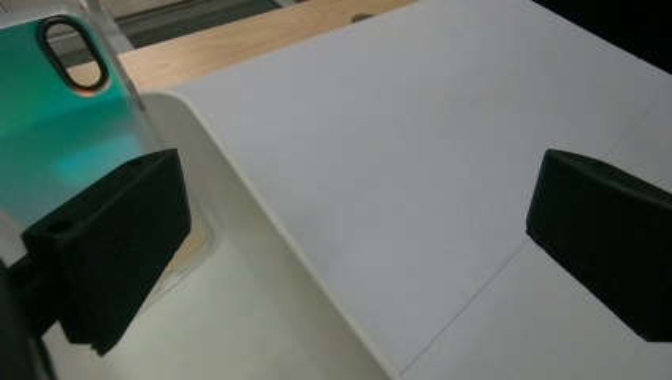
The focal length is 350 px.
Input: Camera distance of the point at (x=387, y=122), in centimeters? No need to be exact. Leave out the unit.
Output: 32
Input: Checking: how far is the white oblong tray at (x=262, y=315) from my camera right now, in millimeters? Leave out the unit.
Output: 206
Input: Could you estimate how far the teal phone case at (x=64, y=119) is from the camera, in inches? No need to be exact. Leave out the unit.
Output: 6
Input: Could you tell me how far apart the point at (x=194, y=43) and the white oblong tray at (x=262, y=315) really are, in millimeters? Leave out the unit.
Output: 319
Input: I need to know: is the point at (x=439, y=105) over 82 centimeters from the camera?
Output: nope
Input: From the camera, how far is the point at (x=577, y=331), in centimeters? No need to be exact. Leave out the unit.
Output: 23
